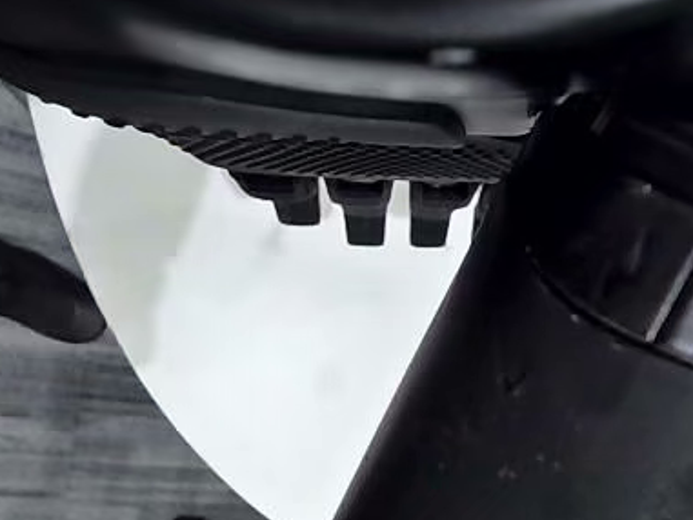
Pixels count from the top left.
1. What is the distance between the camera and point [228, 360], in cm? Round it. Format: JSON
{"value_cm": 27}
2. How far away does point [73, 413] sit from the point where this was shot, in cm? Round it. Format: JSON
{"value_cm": 77}
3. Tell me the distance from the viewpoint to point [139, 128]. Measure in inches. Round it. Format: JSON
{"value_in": 3}
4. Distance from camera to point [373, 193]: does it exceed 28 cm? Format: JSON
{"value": false}
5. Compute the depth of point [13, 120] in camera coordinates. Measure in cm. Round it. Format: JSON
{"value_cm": 67}
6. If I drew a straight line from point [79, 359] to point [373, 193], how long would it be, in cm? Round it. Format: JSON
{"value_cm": 72}
